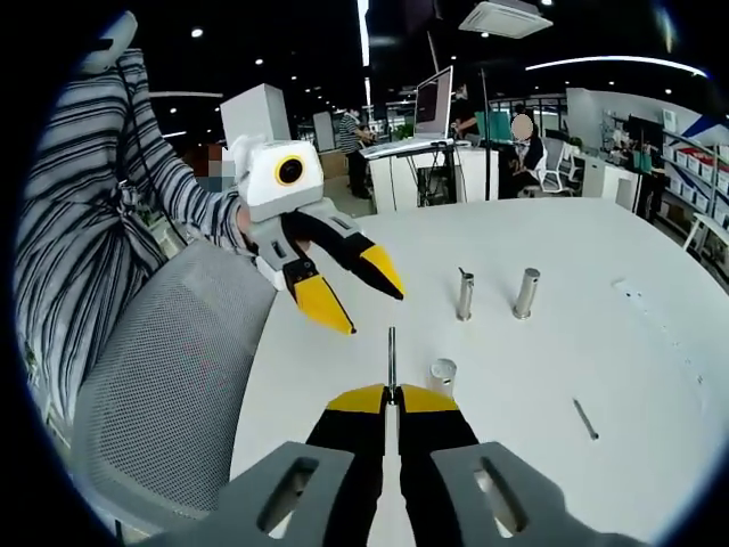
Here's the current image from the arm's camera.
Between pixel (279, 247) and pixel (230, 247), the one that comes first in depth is pixel (279, 247).
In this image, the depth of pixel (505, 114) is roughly 132.9 cm.
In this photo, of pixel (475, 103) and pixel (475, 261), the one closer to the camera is pixel (475, 261).
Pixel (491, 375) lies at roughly 21.3 cm from the camera.
